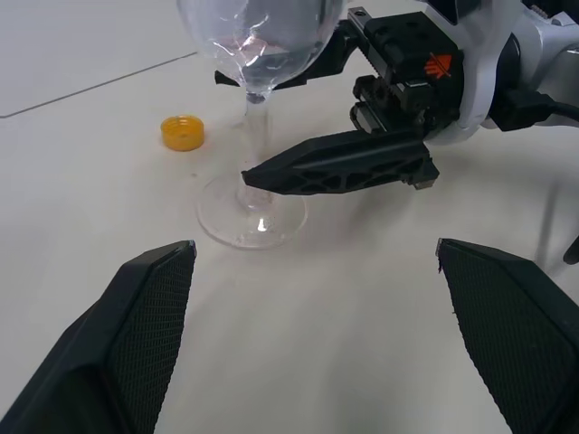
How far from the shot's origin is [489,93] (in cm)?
15.5

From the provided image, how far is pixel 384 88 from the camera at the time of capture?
0.171 meters

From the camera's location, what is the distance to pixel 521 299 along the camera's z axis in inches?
2.71

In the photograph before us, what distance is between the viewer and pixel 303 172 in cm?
14.0

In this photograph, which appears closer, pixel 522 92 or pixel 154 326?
pixel 154 326

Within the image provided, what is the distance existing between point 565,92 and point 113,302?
8.50 inches

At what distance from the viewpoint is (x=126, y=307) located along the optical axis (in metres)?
0.064

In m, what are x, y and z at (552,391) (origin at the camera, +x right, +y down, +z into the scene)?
(0.045, 0.030, 0.061)

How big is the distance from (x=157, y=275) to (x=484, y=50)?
15.1 cm

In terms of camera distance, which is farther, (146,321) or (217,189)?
(217,189)

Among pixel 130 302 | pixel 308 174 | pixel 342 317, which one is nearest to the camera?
pixel 130 302

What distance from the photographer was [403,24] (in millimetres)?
165

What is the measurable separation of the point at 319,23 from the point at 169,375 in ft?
0.420

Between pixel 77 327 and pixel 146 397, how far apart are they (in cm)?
1.9

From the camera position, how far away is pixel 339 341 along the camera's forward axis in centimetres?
18.5

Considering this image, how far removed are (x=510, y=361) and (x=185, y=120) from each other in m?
0.249

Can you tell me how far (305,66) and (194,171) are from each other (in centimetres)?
14.3

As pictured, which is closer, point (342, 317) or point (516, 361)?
point (516, 361)

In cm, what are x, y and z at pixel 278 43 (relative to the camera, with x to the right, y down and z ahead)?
(-0.4, -6.7, 13.6)

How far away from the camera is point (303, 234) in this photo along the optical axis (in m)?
0.235

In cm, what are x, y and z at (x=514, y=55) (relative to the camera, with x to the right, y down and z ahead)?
(10.8, -7.9, 16.9)

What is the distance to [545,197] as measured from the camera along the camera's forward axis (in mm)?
282

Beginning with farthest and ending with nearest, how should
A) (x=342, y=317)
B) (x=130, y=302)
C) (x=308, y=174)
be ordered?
(x=342, y=317) → (x=308, y=174) → (x=130, y=302)
